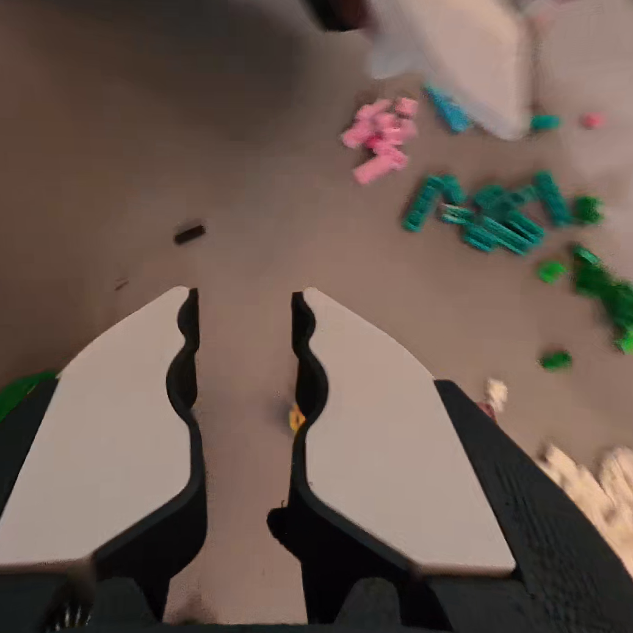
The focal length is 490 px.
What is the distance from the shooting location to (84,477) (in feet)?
0.229

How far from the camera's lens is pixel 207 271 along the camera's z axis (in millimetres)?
248

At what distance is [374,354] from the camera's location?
103 millimetres

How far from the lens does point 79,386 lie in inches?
3.40

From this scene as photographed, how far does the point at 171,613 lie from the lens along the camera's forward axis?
0.224 m

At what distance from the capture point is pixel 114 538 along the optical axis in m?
0.062

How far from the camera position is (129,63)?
249 mm

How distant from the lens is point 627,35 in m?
0.326

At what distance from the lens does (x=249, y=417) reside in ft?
0.802
